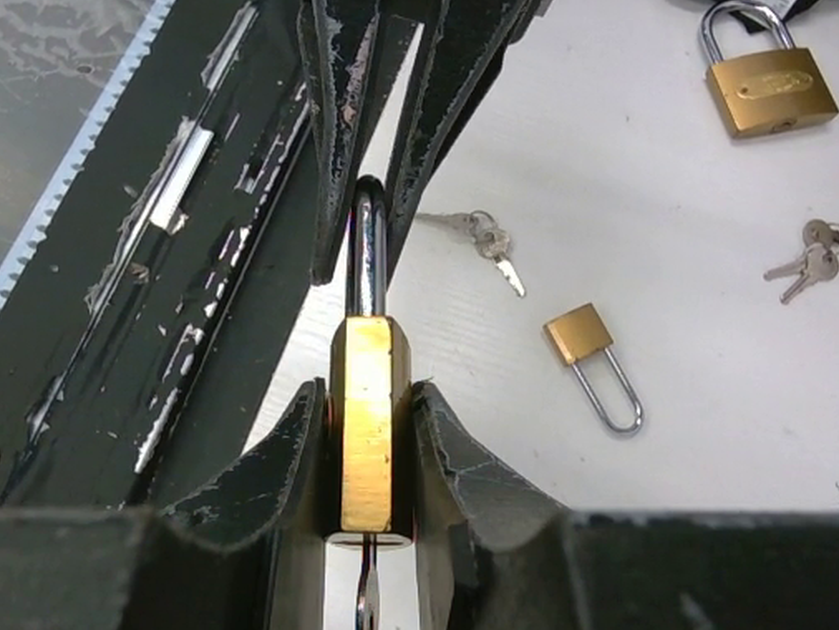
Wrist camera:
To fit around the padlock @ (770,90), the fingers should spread 0.066m.
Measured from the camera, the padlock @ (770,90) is 0.396m away.
